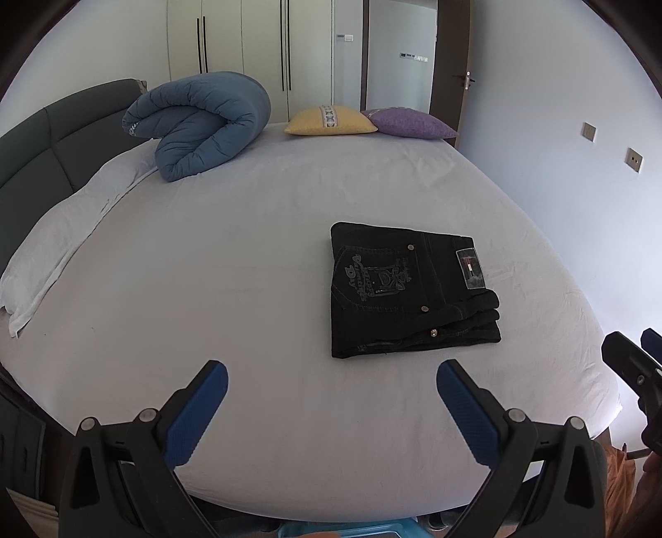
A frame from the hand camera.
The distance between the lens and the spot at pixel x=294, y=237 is 49.0 centimetres.
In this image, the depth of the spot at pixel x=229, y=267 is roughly 43.3 centimetres.
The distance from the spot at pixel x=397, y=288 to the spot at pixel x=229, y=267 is 29.1 centimetres.
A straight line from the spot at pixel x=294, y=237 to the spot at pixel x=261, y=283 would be 13.0 centimetres long.
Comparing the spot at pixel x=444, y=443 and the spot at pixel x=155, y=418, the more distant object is the spot at pixel x=444, y=443.
